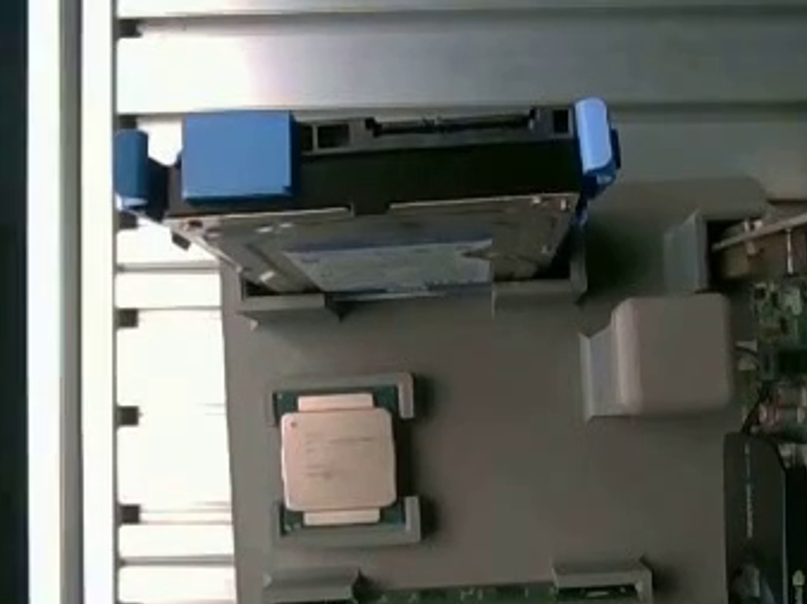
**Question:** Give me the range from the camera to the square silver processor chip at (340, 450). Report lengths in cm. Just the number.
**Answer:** 35.8

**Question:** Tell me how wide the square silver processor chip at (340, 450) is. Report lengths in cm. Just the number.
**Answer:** 4.3

